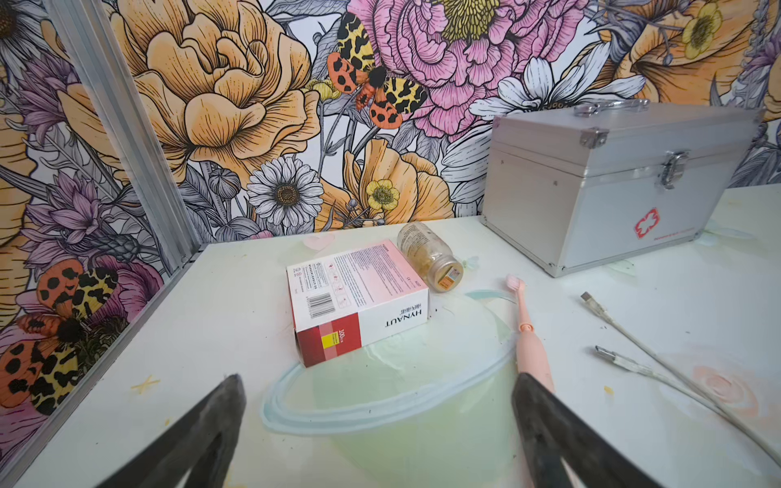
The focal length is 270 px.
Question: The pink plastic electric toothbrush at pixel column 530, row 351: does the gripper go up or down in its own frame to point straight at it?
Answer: down

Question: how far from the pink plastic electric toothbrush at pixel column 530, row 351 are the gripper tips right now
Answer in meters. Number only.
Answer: 0.194

